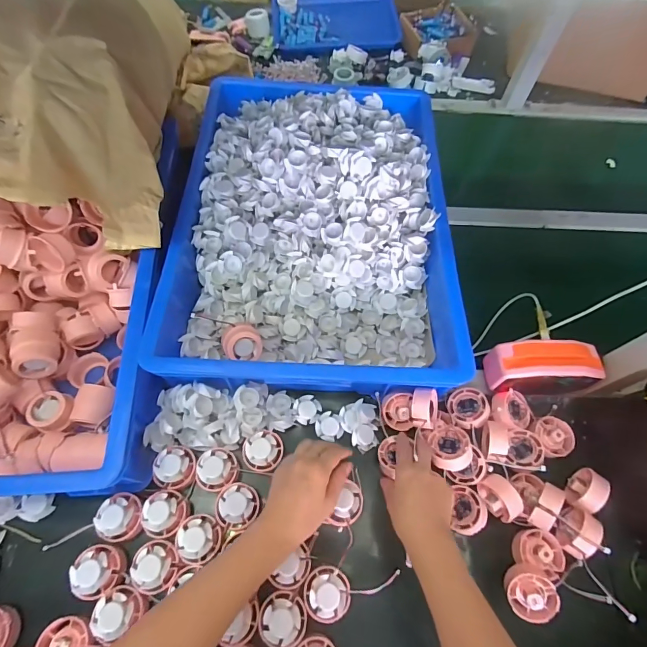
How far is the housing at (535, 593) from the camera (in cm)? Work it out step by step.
Edge pixels: (531, 564), (531, 623)
Real size: about 7.0 cm
Apparent size = 623 - 564 = 59 px
Focal length: about 390 px
Distance = focal length * real size / apparent size = 390 * 7.0 / 59 = 46.3 cm
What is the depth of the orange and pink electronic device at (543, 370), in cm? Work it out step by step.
Edge pixels: (483, 366), (604, 366)
Real size: about 17.6 cm
Apparent size = 604 - 483 = 121 px
Distance = focal length * real size / apparent size = 390 * 17.6 / 121 = 56.7 cm
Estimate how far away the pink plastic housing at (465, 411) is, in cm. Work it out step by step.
Edge pixels: (446, 408), (490, 408)
Real size: about 6.3 cm
Apparent size = 490 - 446 = 44 px
Distance = focal length * real size / apparent size = 390 * 6.3 / 44 = 55.8 cm
